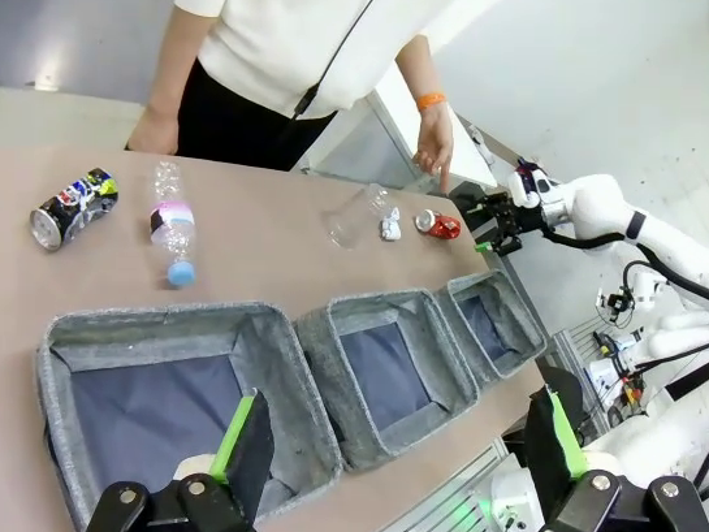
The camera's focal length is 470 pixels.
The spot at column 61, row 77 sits 170.1 cm from the camera.
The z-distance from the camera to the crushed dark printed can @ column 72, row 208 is 45.6 cm.
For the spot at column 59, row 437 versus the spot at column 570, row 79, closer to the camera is the spot at column 59, row 437.
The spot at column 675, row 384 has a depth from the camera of 230.9 cm.
